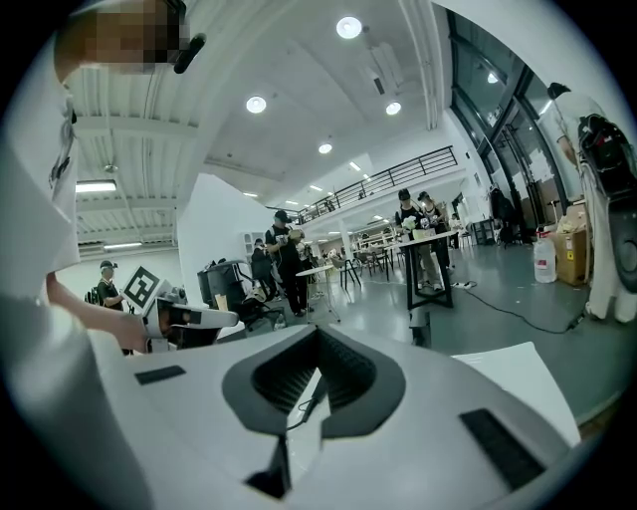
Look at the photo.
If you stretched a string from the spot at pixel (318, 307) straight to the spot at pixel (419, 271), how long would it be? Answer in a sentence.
Between the spot at pixel (318, 307) and the spot at pixel (419, 271), the distance is 5.7 feet.

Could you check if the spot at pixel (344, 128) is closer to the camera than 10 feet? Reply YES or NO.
NO

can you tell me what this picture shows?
a fisheye view over a pale gripper into a big white indoor space with a mezzanine, where several people are standing around, some of them at tables.

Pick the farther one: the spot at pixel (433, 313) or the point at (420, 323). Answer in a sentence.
From the camera's viewpoint, the farther of the spot at pixel (433, 313) and the point at (420, 323) is the spot at pixel (433, 313).

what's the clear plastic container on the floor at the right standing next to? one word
box

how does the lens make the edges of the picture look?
curved, with dark corners

